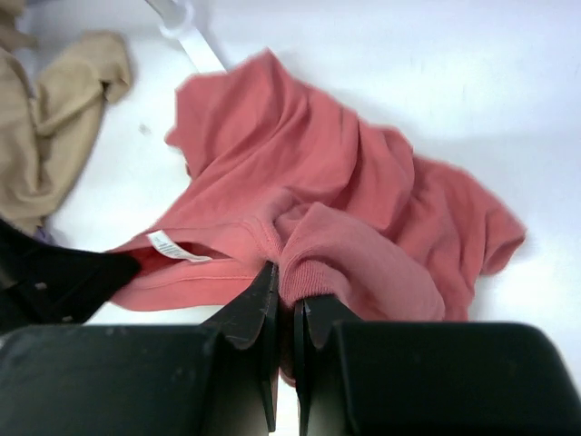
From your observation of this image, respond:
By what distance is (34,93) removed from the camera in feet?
1.634

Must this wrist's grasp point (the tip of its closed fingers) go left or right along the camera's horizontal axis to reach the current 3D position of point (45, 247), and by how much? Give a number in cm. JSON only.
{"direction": "left", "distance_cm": 17.1}

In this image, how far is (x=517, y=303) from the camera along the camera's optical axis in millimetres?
304

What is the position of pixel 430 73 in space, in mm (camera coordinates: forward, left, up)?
(366, -148, 148)

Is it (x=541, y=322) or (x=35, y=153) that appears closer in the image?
(x=541, y=322)

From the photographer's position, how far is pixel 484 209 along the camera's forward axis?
304 mm

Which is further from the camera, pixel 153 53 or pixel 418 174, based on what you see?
pixel 153 53

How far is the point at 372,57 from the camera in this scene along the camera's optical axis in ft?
1.279

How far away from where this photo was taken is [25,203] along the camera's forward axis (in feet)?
1.542

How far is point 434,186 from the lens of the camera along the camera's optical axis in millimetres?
322

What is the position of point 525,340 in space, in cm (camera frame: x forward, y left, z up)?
(3.3, -2.2, -1.1)

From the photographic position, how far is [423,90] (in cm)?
36.5

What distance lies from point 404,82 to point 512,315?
246 mm

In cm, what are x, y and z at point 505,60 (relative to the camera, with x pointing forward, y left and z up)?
(34.5, -21.3, 15.2)

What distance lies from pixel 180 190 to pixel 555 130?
0.394m

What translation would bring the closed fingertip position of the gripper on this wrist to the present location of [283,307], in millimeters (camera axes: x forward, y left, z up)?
(-47, 1, -5)

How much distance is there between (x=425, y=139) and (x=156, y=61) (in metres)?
0.373

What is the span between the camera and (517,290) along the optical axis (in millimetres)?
306

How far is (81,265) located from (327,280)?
23.1 cm

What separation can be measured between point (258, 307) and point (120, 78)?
500 millimetres

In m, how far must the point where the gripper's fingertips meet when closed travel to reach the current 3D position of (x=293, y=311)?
0.049

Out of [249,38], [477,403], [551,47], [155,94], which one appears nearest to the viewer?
[477,403]

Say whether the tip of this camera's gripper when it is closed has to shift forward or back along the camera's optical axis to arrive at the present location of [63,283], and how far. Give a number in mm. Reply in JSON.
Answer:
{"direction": "forward", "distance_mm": 102}

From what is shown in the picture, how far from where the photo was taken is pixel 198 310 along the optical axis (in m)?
0.398

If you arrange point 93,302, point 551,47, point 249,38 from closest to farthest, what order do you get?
point 93,302
point 551,47
point 249,38

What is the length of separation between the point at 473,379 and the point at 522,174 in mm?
355
